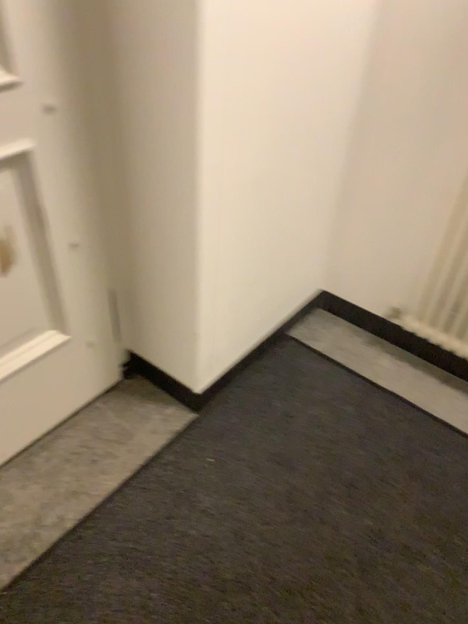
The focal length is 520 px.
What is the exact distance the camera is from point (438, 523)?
148cm

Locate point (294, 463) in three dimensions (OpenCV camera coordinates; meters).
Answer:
(0.18, 0.46, 1.60)

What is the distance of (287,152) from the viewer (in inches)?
58.8

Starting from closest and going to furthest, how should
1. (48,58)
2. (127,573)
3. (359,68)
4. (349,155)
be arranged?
(48,58)
(127,573)
(359,68)
(349,155)

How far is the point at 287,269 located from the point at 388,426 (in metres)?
0.63

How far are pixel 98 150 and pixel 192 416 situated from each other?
87 centimetres

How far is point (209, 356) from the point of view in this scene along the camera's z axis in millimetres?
1673

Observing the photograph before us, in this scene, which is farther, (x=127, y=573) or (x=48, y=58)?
(x=127, y=573)

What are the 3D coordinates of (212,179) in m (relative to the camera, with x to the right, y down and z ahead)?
(-0.05, -0.32, 1.28)

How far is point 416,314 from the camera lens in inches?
73.9

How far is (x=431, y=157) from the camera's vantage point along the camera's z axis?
5.26 ft

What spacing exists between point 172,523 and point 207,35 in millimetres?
1199

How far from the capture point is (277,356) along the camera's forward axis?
196cm

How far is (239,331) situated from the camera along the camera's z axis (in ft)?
5.79

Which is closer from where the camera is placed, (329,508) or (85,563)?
(85,563)

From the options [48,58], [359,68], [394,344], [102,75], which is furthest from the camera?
[394,344]

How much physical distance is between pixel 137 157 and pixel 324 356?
1.04 m

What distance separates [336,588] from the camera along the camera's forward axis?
1.32m

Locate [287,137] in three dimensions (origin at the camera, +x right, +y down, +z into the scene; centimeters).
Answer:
(15, -49, 146)

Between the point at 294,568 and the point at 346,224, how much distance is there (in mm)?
1160

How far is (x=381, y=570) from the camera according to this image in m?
1.36

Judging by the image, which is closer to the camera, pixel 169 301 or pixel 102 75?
pixel 102 75

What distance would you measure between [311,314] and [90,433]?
3.24 feet
